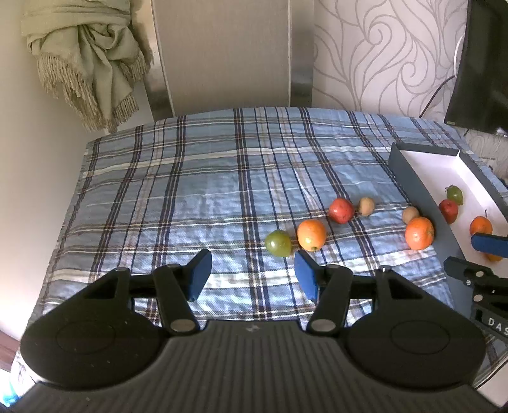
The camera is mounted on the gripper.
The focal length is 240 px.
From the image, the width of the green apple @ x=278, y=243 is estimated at 2.7 cm.
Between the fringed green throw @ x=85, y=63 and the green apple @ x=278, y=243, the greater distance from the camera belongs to the fringed green throw.
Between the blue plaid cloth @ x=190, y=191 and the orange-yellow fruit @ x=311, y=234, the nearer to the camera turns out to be the orange-yellow fruit.
